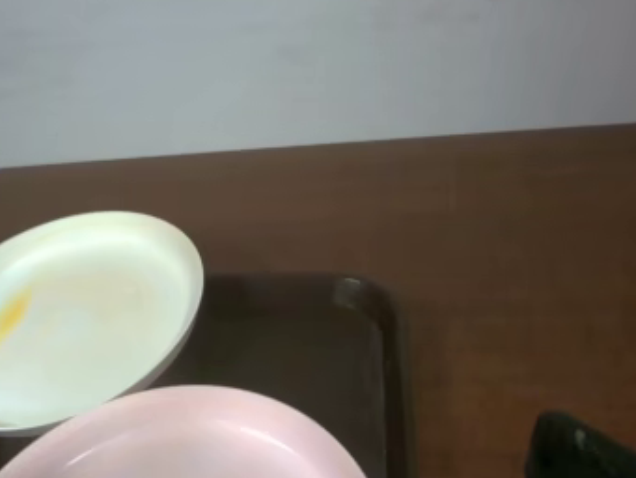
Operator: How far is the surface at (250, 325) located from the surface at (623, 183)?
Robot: About 316 mm
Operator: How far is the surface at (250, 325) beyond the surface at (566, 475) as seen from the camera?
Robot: About 300 mm
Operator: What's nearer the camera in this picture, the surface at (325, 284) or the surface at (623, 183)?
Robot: The surface at (325, 284)
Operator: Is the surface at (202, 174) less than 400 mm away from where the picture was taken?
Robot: No
